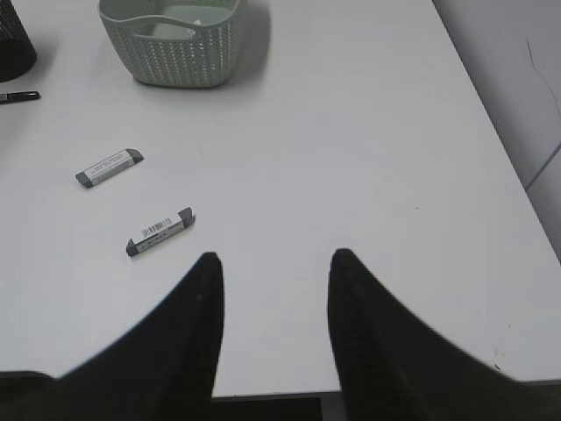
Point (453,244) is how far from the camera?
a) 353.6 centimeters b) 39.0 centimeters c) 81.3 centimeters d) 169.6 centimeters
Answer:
b
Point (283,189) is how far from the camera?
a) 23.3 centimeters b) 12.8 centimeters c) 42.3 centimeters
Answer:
c
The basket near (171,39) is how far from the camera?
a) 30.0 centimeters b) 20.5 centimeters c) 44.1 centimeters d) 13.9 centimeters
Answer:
c
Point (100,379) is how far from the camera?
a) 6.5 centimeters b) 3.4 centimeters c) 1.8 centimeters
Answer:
a
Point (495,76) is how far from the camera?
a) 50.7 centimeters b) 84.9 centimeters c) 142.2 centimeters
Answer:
a
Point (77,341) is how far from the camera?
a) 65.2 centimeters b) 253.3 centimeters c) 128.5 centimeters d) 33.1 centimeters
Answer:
d
